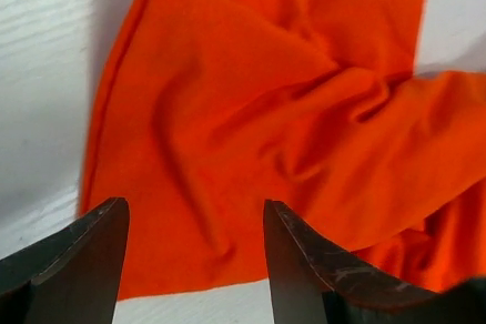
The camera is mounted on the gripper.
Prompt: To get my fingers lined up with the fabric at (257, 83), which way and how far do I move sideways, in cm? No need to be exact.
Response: I'd say 3 centimetres to the right.

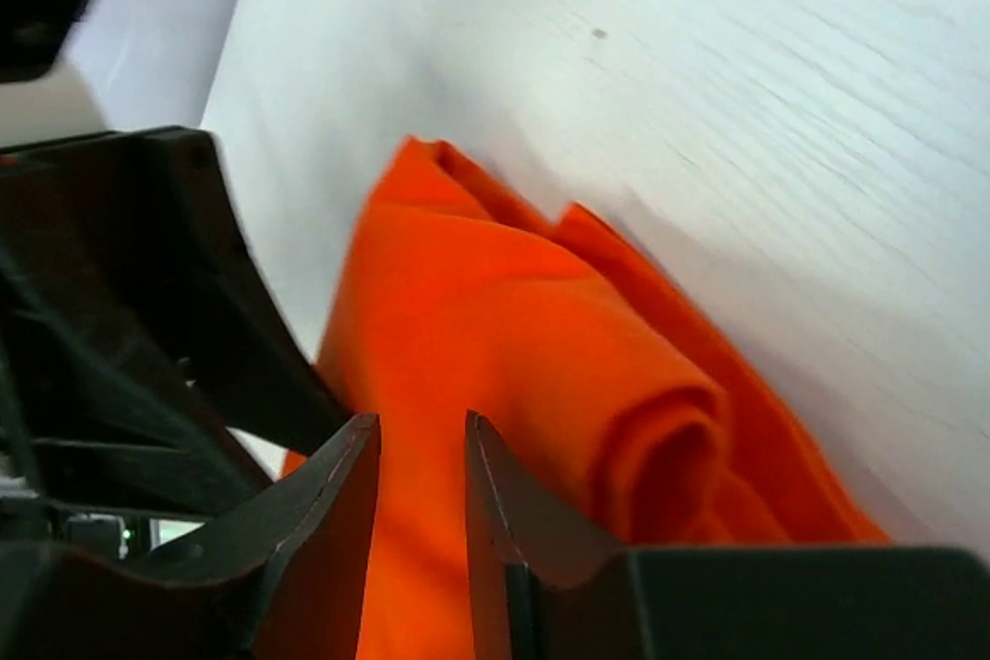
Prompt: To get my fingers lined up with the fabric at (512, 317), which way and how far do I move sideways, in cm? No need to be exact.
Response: I'd say 2 centimetres to the right.

